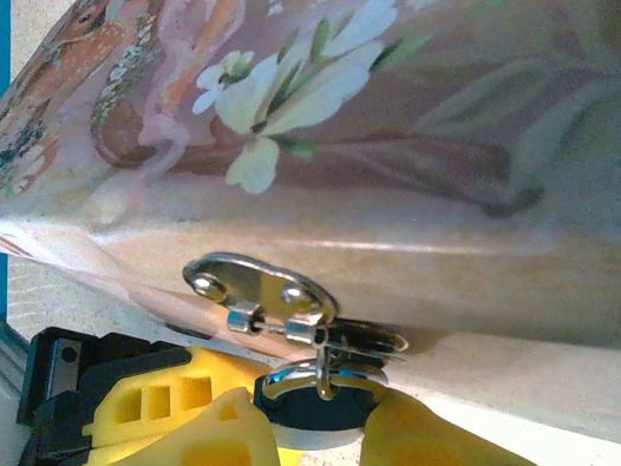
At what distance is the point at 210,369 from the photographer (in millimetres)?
139

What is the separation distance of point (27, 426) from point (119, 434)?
0.162ft

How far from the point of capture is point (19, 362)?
0.513 metres

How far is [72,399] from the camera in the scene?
14.9cm

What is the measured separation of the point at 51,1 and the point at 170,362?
42.0 centimetres

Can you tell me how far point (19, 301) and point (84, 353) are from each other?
0.403m

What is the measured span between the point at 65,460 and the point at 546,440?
0.180 meters

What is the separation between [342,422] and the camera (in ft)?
0.263

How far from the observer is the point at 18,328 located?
517 millimetres

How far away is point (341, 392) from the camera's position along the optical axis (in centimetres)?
8.6

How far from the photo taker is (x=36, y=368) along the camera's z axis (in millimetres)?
169

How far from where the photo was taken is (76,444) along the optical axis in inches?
5.49

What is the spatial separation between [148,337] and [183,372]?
23.7 cm

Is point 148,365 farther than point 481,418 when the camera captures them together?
No

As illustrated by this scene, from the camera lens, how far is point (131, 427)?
5.36 inches

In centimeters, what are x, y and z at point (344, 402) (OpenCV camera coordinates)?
(0.6, 3.0, 8.2)

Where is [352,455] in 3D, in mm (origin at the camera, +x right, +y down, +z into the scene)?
(6, 34, 69)

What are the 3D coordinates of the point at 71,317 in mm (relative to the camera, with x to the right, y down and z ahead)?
(-226, 81, 434)

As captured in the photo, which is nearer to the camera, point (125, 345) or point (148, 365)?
point (148, 365)
